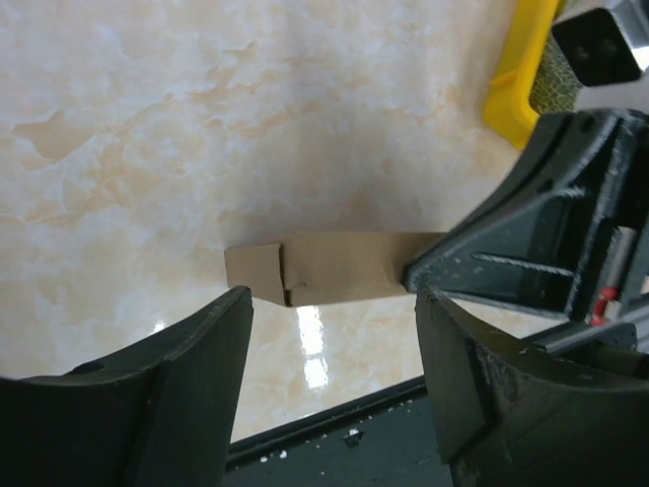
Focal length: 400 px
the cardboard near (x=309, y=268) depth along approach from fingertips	3.2cm
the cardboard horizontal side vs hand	left
